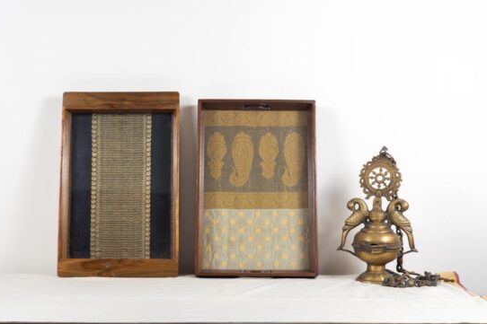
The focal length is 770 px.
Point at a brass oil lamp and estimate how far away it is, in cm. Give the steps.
Pixel: (381, 224)
Edges: (383, 147), (385, 284)
Size in pixels = sqrt((385 - 383)**2 + (284 - 147)**2) = 137 px
Physical size ~ 30.0 cm
Depth = focal length * physical size / size in pixels = 770 * 30.0 / 137 = 168.6 cm
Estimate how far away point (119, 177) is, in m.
1.77
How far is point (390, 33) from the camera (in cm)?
183.1
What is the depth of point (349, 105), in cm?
182.7
